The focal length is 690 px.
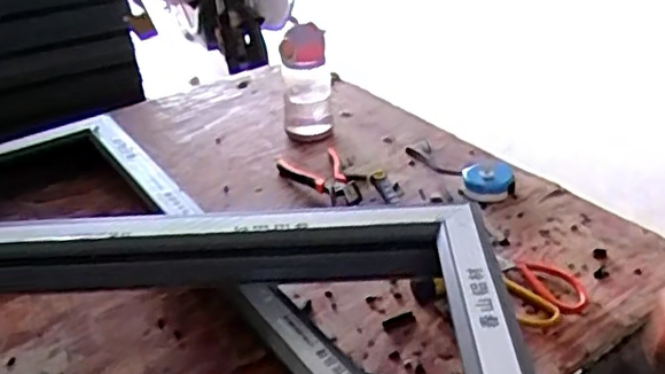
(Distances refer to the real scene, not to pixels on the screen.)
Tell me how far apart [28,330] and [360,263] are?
0.38 meters

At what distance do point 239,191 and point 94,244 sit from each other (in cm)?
39.2

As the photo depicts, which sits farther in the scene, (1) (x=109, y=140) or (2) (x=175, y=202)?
(1) (x=109, y=140)

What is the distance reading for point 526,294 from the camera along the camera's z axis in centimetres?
76.9

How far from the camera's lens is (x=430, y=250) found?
2.142 ft

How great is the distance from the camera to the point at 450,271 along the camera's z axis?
57.7cm

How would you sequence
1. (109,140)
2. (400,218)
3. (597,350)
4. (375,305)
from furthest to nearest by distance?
(109,140), (375,305), (597,350), (400,218)

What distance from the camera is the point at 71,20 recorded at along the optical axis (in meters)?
1.58

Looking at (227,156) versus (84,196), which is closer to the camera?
(84,196)

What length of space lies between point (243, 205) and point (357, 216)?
1.291ft

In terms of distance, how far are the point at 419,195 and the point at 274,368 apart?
369mm

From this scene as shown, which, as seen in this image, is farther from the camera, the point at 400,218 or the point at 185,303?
the point at 185,303

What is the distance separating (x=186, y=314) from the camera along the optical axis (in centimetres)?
77.5

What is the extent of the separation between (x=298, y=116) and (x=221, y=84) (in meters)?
0.28

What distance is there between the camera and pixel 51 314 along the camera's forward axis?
2.576 ft

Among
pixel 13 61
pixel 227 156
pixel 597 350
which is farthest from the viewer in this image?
pixel 13 61

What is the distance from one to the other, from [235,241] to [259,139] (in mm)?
518

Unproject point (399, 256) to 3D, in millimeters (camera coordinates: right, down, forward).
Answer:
(65, 67, 666)

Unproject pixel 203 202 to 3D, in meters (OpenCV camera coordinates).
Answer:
(-0.185, 0.022, 0.984)

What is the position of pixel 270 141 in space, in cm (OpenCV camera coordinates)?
(-10.4, -7.5, 114.1)

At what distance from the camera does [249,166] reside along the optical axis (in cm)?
108.4

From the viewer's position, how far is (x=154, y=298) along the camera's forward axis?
0.78 m

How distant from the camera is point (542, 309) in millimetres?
750
